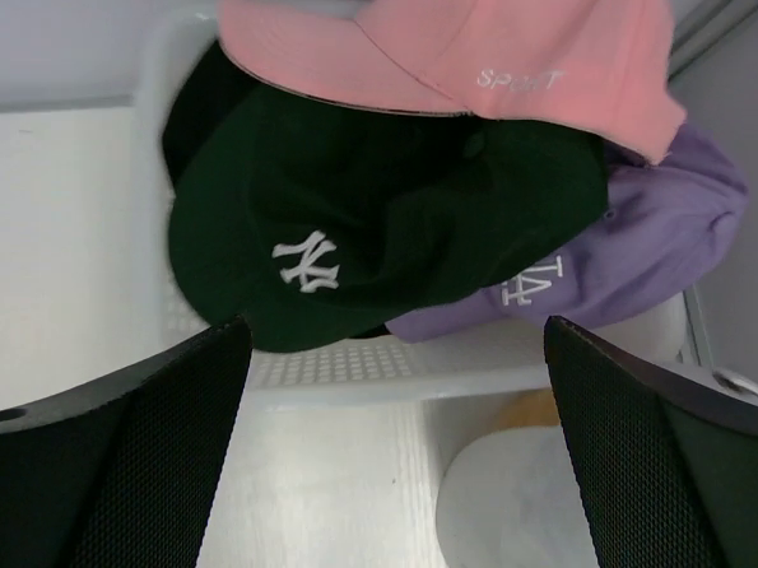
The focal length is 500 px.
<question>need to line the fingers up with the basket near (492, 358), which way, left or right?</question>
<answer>Right</answer>
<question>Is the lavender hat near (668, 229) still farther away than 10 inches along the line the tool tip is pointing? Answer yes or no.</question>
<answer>No</answer>
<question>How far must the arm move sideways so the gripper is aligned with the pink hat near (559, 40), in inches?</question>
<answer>3.1 inches right</answer>
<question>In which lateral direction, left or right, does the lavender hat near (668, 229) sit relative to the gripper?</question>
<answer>Right</answer>
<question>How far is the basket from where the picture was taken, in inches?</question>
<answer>About 13.2 inches</answer>
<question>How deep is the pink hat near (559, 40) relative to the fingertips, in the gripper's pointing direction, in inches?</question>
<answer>About 6.2 inches</answer>
